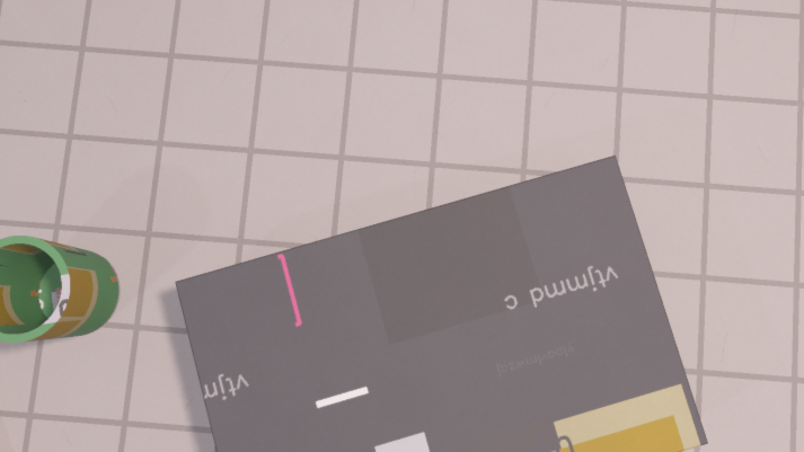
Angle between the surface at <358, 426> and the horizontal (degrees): 0
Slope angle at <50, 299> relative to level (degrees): 0
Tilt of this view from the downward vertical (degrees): 6
